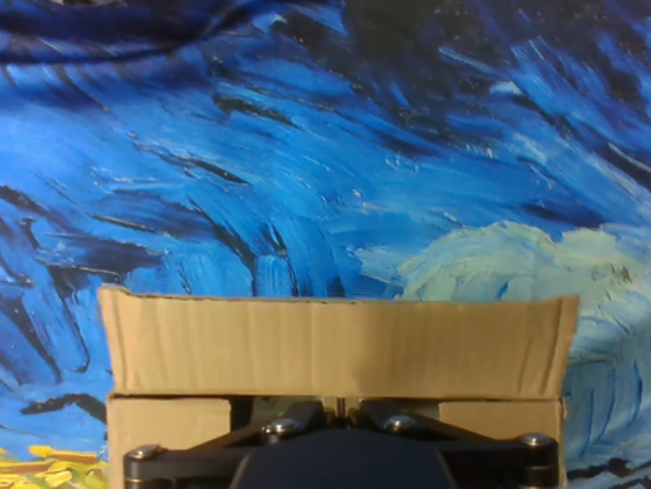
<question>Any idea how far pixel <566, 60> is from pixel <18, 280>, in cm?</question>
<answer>39.3 cm</answer>
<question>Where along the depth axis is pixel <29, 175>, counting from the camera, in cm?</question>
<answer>41.7 cm</answer>
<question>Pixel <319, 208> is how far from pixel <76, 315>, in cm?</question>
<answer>17.6 cm</answer>
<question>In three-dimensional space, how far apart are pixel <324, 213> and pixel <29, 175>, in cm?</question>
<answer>19.7 cm</answer>
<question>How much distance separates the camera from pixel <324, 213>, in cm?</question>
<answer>41.5 cm</answer>
